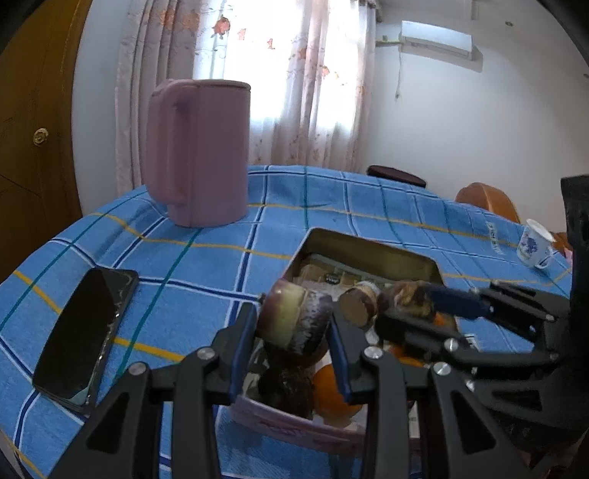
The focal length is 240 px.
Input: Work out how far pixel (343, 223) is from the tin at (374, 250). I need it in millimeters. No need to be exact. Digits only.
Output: 148
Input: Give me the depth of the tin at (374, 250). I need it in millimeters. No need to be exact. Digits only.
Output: 248
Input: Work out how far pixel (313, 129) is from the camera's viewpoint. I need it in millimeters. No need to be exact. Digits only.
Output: 1564
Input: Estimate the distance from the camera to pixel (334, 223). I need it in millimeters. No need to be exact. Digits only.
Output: 385
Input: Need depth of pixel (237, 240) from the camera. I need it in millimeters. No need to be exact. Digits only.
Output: 300
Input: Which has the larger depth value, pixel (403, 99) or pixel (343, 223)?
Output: pixel (403, 99)
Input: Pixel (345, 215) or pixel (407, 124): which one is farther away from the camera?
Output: pixel (407, 124)
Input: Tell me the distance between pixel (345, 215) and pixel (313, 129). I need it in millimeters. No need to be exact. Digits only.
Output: 1384
